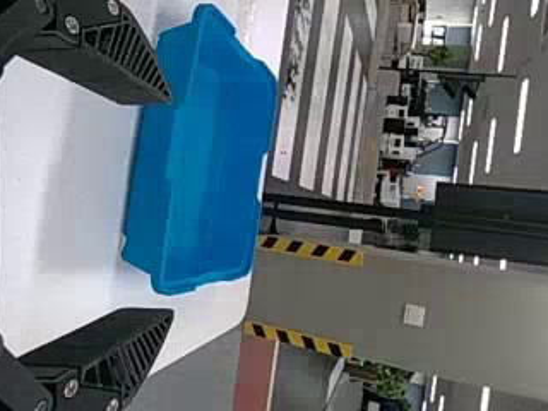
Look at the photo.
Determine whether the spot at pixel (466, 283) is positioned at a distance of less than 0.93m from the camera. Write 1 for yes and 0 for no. 0
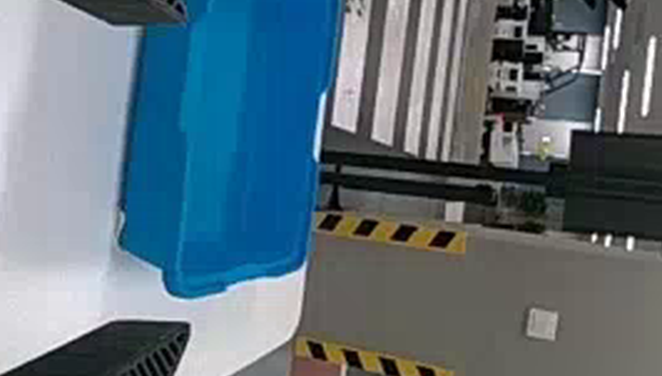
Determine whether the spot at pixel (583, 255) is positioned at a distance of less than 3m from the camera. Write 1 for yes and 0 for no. 1
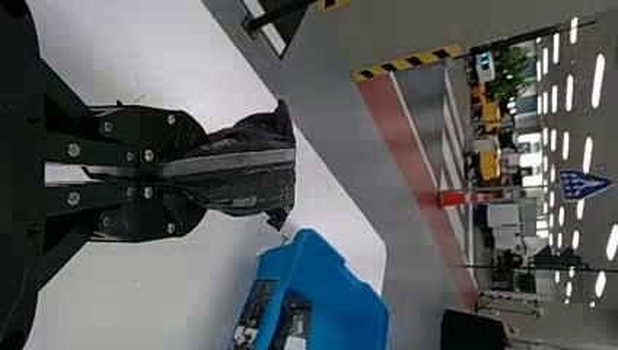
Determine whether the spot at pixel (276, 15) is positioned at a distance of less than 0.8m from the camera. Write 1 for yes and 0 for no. 0
